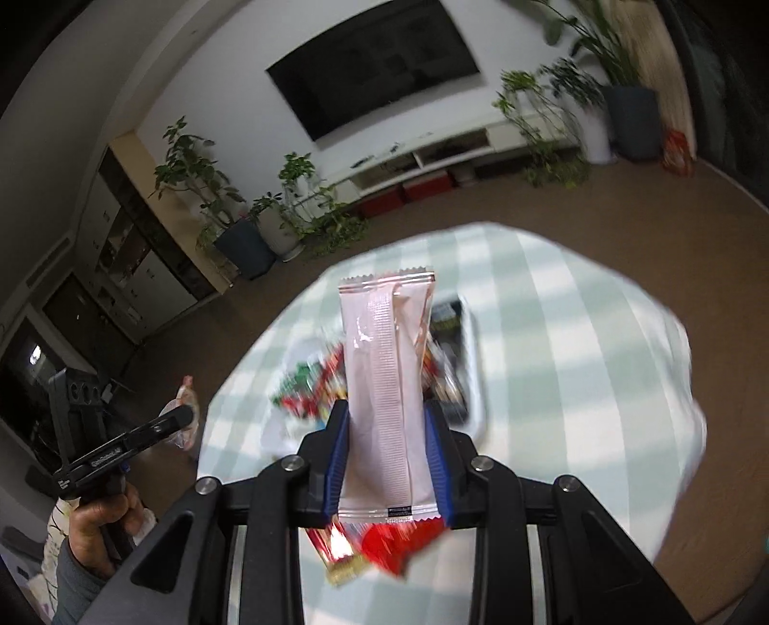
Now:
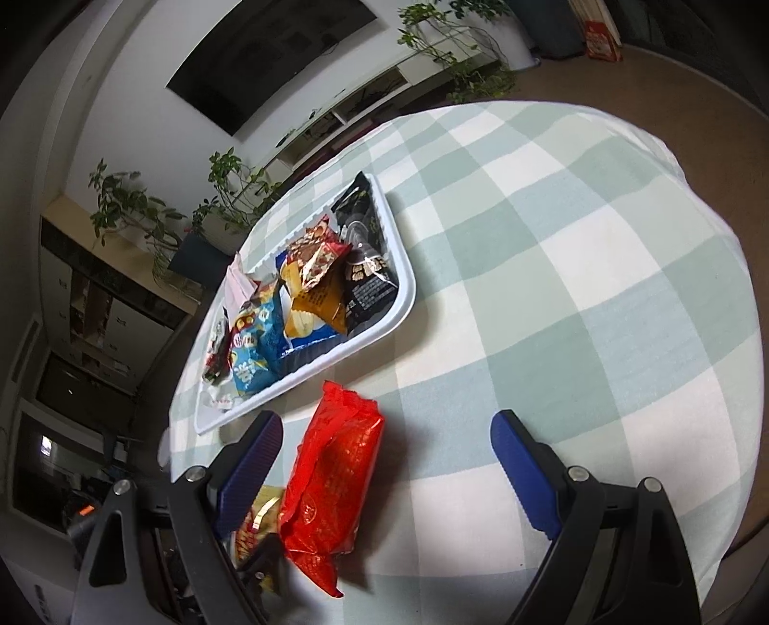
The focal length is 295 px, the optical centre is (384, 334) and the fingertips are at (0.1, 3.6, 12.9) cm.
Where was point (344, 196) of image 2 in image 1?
[438, 309]
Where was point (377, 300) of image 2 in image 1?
[451, 419]
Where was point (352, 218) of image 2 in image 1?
[443, 338]
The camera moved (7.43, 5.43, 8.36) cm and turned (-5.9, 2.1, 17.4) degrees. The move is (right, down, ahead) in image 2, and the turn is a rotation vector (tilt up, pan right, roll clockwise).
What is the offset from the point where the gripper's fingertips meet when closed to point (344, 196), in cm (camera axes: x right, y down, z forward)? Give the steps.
Match in image 1: (438, 309)
Lens distortion: too large to triangulate
Estimated depth ≈ 26.3 cm
Right of the camera ≈ -3.9 cm
Down from the camera ≈ -13.4 cm
From the fingertips = (right, down, depth) - fingertips = (-3.9, -13.4, 26.3) - (0.1, 3.6, 12.9) = (-4.0, -17.0, 13.4) cm
Is that point where the fingertips would close? no
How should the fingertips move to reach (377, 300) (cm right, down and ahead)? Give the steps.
Match in image 1: (451, 419)
Lens distortion: small
With the camera's turn undone = (451, 419) rotated by (5.9, -2.1, -17.4) degrees = (456, 365)
Shift in x = 456 - 377 = 79 px
Pixels from centre = 456 - 384 = 72 px
Depth = (focal length · move right - pixels from centre · move ahead) / shift = (295 · 7.43 - 72 · 8.36) / 79 = (2191.85 - 601.92) / 79 = 1589.93 / 79 = 20.1 cm
Right of the camera = (x - centre x) · depth / focal length = (377 - 384) · 20.1 / 295 = -0.5 cm
Down from the camera = (y - centre y) · depth / focal length = (300 - 334) · 20.1 / 295 = -2.3 cm
From the fingertips = (right, down, depth) - fingertips = (-0.5, -2.3, 20.1) - (0.1, 3.6, 12.9) = (-0.6, -5.9, 7.2) cm
Is that point where the fingertips would close? no
